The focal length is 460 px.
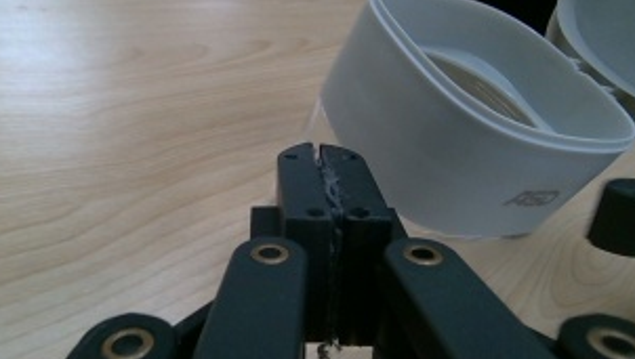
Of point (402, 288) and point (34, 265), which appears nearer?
point (402, 288)

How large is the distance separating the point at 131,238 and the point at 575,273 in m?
0.23

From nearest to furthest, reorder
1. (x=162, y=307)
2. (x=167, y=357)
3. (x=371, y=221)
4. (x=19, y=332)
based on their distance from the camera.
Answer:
1. (x=167, y=357)
2. (x=371, y=221)
3. (x=19, y=332)
4. (x=162, y=307)

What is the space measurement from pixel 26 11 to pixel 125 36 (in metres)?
0.05

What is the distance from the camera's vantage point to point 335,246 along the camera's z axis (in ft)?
0.28

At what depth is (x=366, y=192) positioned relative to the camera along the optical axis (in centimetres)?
9.4

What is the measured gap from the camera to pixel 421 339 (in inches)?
2.46

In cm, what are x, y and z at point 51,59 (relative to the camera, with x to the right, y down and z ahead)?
(-12.8, -5.8, 20.7)

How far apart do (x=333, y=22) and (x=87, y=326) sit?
304 mm

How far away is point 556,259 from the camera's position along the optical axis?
10.34 inches

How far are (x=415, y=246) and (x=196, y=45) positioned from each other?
0.23 m

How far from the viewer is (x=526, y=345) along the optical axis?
0.186 ft

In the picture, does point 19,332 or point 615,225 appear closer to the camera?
point 19,332

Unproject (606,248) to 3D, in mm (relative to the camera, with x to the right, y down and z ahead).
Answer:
(103, 25, 173)

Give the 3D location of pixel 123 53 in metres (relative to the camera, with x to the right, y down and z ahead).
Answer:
(-0.103, -0.067, 0.232)

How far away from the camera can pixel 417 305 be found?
2.52 inches

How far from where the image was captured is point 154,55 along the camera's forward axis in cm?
24.2

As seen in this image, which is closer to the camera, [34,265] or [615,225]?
[34,265]

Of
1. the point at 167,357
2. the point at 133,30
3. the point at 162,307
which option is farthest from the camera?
the point at 133,30

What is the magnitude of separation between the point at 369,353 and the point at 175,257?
0.262 ft

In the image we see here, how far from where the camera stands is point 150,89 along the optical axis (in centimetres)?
22.2

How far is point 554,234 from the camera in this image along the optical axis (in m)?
0.28

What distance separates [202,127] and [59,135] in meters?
0.07
